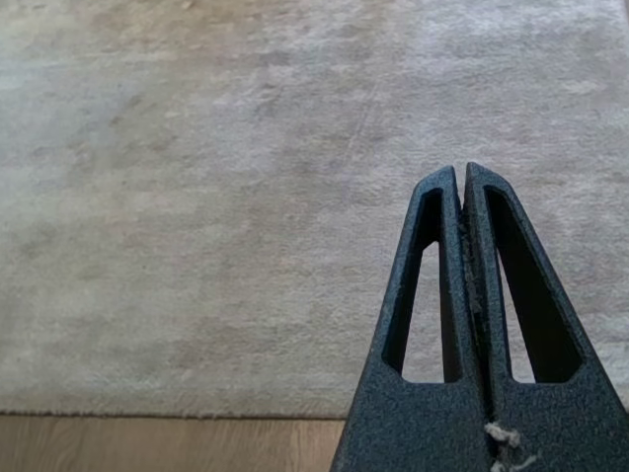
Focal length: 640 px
### Please report the distance between the lens and the rug near x=246, y=152. In cm, please.
Approximately 104.9cm.

### Which is closer: point x=41, y=3, point x=393, y=80?
Point x=393, y=80.

### Taking 57cm as the threshold, is point x=399, y=4 beyond it from the camera? True or false?
True.

